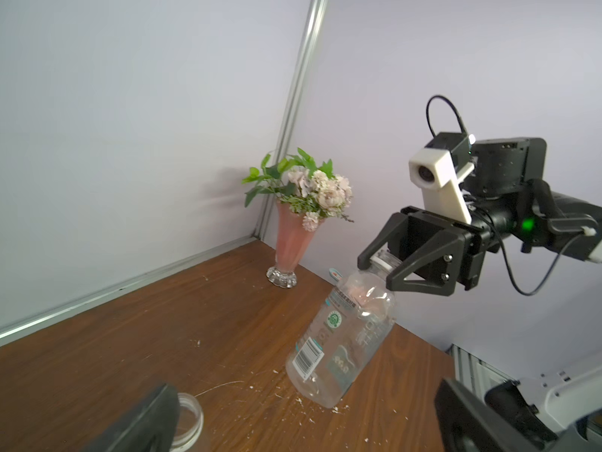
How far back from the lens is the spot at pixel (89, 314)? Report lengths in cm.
45.1
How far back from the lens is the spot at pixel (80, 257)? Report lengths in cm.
43.7
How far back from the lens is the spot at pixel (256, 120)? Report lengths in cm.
68.5
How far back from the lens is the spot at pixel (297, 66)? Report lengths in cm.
73.1
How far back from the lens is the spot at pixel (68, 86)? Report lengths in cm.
34.2
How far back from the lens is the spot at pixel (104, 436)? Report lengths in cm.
5.8
